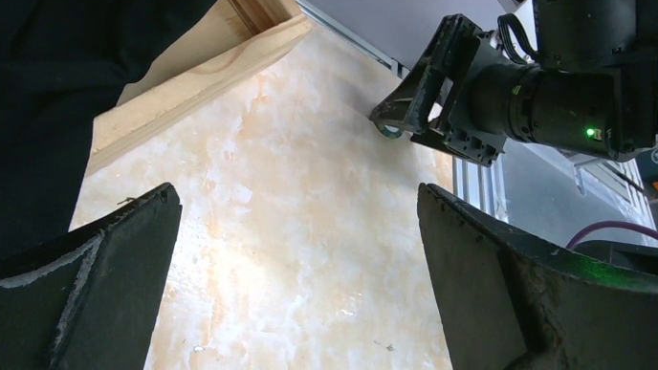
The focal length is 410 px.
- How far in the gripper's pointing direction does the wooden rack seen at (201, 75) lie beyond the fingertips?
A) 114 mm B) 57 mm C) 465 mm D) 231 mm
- A
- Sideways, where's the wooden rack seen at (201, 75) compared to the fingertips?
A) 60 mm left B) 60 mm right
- A
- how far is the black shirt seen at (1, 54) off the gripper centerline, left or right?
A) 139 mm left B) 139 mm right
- A
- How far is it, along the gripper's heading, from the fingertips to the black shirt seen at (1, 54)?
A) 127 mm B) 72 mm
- B
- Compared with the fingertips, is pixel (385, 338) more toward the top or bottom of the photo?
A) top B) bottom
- B
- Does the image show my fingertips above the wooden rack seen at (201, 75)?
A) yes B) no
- B
